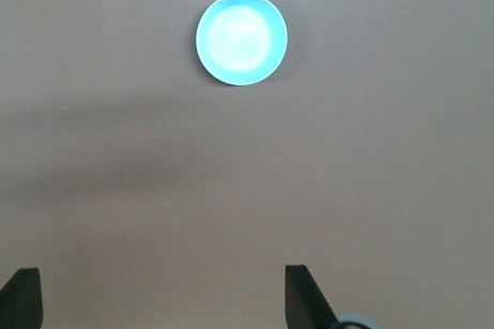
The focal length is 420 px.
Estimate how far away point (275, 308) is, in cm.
66.0
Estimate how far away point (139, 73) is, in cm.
59.5
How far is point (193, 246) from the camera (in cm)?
64.3
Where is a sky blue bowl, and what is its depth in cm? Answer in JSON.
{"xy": [242, 37], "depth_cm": 57.9}
